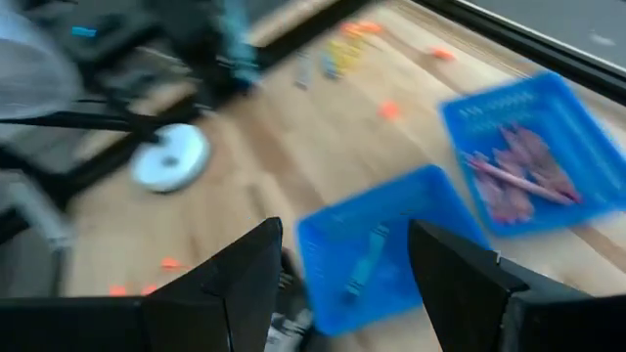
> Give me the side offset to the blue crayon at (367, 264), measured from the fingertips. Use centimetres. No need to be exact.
right by 4cm
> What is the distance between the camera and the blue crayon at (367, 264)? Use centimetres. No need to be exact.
33cm
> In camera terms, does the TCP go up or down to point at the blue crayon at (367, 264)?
down
